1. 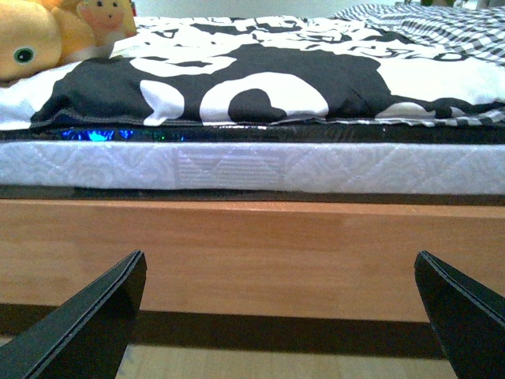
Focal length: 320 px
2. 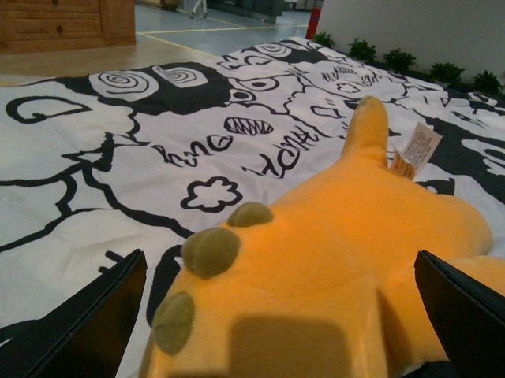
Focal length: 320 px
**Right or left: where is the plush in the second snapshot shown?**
right

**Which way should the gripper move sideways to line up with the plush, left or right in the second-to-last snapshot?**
left

